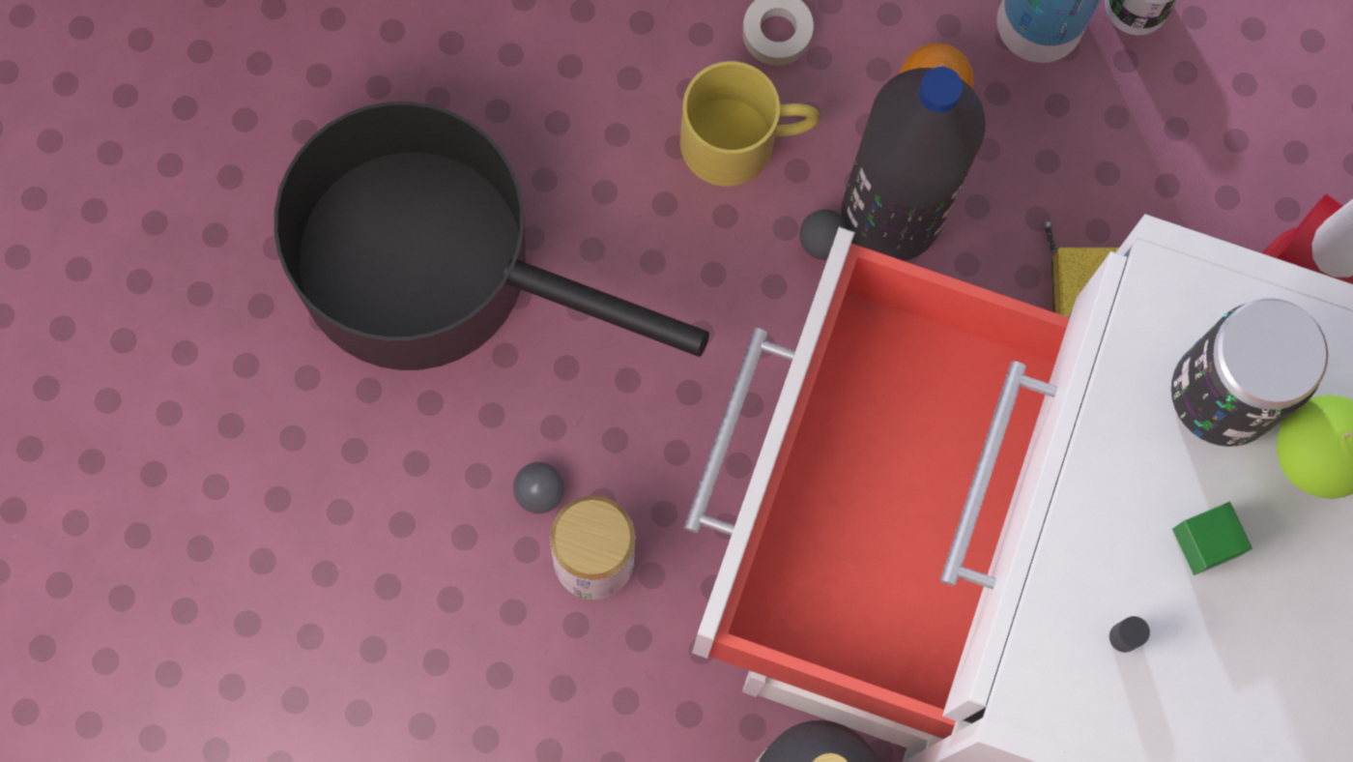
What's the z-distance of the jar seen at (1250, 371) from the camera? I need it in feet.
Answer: 4.5 feet
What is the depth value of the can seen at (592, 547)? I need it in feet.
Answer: 5.9 feet
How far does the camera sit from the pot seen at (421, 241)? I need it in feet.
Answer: 6.5 feet
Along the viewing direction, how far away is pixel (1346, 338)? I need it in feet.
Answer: 5.0 feet
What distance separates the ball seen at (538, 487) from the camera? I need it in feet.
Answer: 6.2 feet
